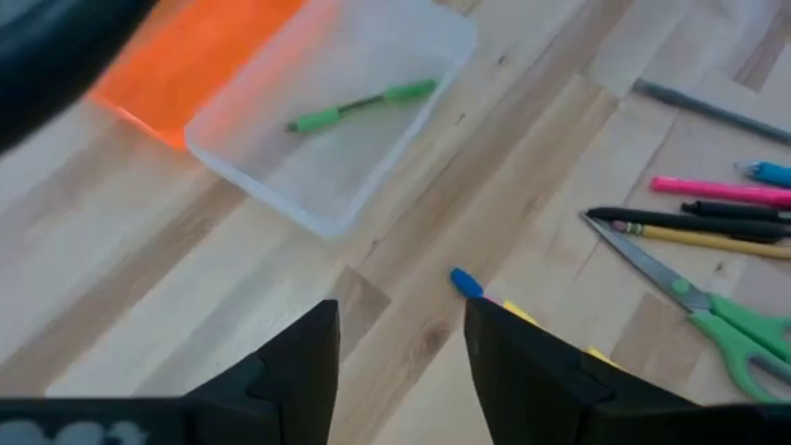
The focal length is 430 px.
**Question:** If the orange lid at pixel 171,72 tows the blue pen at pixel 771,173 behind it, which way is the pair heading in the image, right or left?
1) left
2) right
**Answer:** 1

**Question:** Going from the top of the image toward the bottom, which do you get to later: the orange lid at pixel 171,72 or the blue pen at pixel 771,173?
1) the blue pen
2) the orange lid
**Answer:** 1

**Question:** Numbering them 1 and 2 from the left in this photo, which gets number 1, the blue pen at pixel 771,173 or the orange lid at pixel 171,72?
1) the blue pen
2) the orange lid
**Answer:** 2

